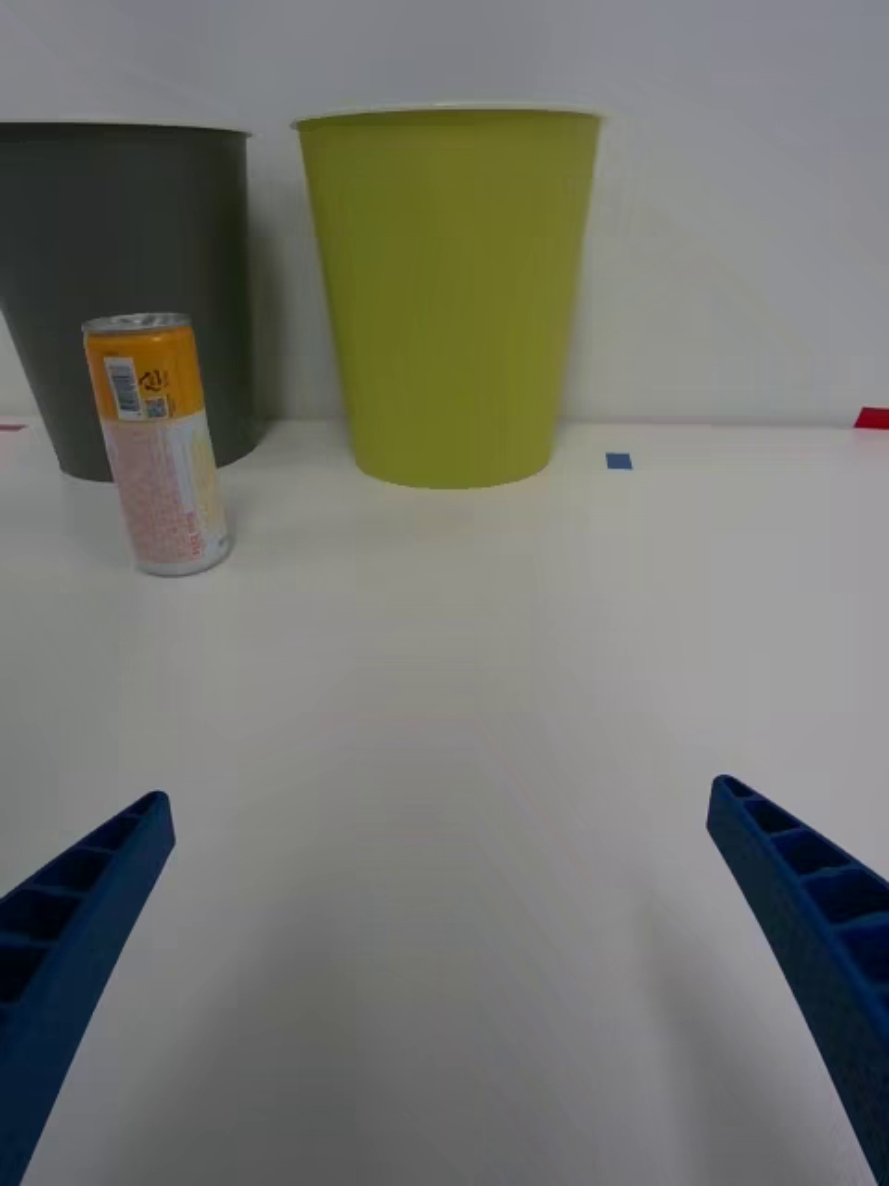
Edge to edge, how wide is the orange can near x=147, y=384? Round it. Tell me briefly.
It measures about 0.05 metres.
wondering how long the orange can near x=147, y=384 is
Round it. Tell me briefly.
It comes to about 0.13 metres.
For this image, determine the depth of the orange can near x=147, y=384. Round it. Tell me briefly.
Approximately 0.35 metres.
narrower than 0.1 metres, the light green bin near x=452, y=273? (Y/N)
N
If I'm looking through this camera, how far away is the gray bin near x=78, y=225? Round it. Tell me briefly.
Around 0.45 metres.
